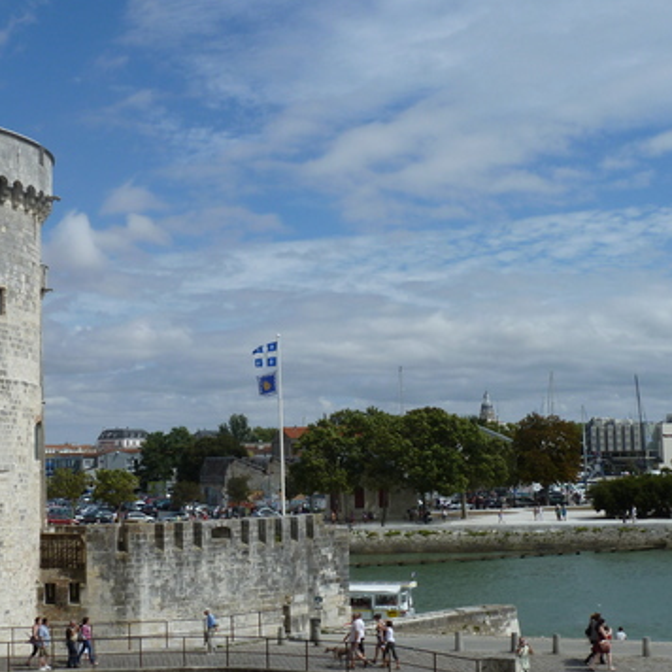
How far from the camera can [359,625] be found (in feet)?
73.8

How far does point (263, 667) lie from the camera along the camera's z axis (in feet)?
74.7

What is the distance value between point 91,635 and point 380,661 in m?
6.10

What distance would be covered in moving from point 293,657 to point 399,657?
7.06 feet

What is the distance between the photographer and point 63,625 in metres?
26.8

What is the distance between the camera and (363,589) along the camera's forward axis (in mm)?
40655

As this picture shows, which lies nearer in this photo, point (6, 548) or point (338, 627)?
point (6, 548)

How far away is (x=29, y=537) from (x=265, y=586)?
7494 mm

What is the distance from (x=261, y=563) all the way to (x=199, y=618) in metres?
2.67

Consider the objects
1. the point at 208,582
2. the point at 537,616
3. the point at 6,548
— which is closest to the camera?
the point at 6,548

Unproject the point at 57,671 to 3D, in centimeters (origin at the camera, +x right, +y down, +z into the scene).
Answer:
(-539, 650, 2255)

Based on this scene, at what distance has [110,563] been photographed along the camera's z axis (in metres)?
27.8

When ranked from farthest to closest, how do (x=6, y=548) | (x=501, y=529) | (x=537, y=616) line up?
(x=501, y=529), (x=537, y=616), (x=6, y=548)

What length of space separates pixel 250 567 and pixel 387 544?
49003mm

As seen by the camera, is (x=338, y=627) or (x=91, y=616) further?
(x=338, y=627)

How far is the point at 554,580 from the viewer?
5735 centimetres

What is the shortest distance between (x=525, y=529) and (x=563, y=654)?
175 ft

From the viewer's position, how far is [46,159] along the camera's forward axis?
26089 mm

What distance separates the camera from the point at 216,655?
80.8 ft

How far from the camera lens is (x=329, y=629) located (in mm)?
32586

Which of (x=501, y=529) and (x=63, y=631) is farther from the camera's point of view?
(x=501, y=529)

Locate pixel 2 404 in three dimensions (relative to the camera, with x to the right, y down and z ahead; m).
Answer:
(-6.98, 1.44, 24.33)

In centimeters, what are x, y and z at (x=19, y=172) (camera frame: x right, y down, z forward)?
(-669, -346, 2463)
